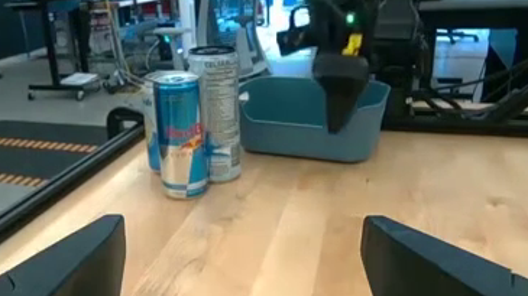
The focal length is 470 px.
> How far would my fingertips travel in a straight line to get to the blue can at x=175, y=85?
~42.9 centimetres
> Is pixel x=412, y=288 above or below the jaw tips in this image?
below
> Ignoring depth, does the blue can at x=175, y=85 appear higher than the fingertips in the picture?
yes
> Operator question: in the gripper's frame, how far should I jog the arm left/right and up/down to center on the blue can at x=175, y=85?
left by 5.1 centimetres, then down by 5.3 centimetres
